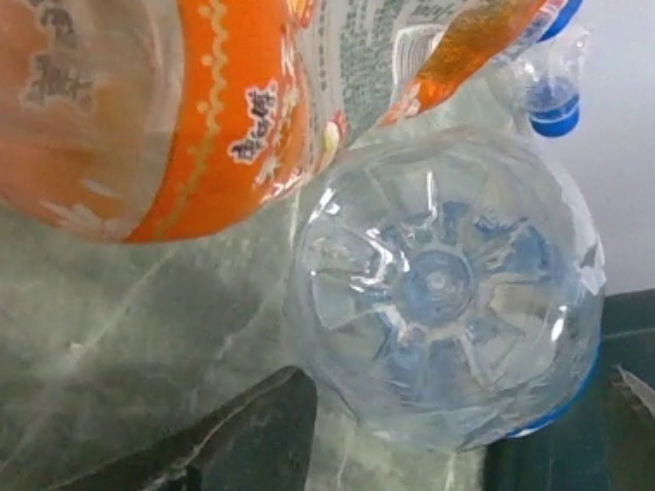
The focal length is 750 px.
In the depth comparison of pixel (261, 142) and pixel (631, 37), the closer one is pixel (261, 142).
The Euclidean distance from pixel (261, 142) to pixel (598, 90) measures 40 centimetres.
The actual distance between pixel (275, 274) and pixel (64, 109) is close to 10 centimetres.
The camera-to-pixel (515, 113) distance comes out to 42 centimetres.
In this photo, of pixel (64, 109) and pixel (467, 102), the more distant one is pixel (467, 102).
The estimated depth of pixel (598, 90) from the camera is 44 centimetres.
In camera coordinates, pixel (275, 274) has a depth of 18 centimetres.
